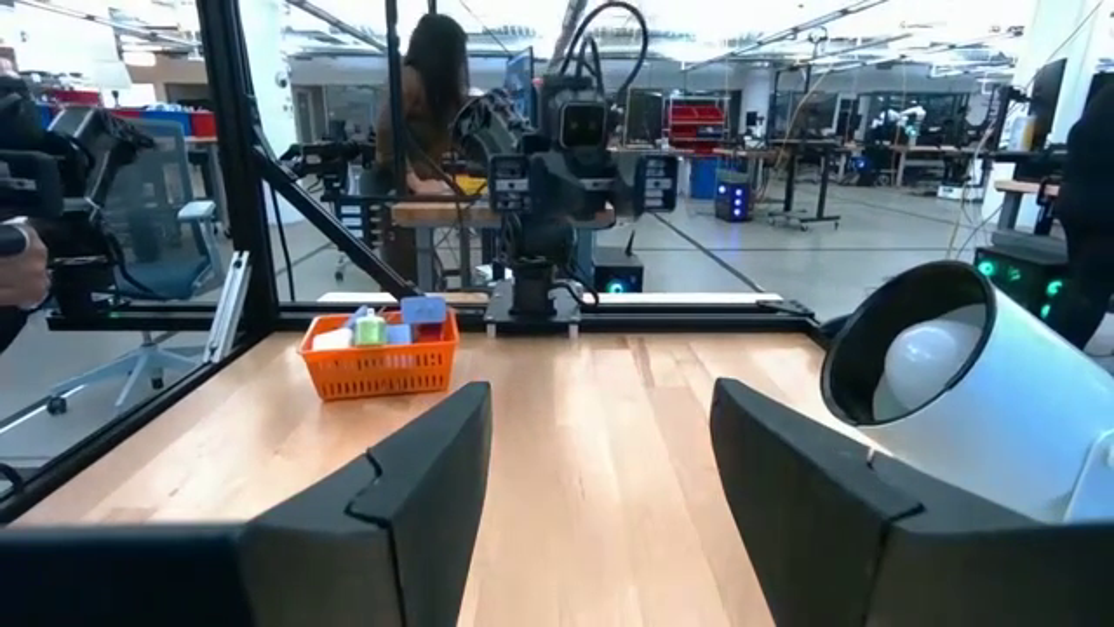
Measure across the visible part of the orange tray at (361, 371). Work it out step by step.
True size ~ 13.9 cm
Edge pixels: (304, 359), (455, 352)
Size in pixels = sqrt((455 - 304)**2 + (359 - 352)**2) = 151 px
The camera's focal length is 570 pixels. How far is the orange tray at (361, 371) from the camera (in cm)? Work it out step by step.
Distance from the camera = focal length * true size / size in pixels = 570 * 13.9 / 151 = 52.5 cm
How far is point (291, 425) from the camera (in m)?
0.512
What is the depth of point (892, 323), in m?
0.361
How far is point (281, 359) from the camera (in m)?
0.660
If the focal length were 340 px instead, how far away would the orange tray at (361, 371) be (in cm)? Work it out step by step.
Distance from the camera = focal length * true size / size in pixels = 340 * 13.9 / 151 = 31.3 cm
